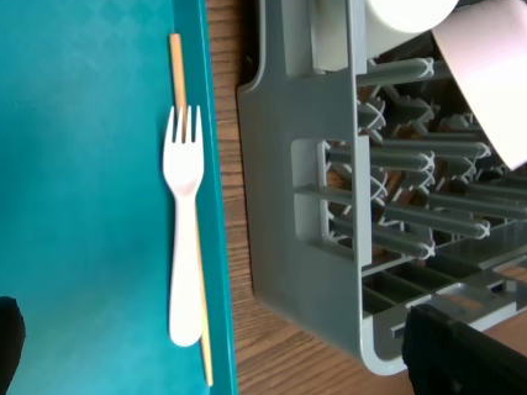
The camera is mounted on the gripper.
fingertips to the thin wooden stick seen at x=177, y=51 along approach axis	0.18m
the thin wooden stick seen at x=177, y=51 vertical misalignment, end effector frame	0.03m up
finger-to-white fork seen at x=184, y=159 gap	0.16m
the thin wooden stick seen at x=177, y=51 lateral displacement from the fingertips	0.02m left
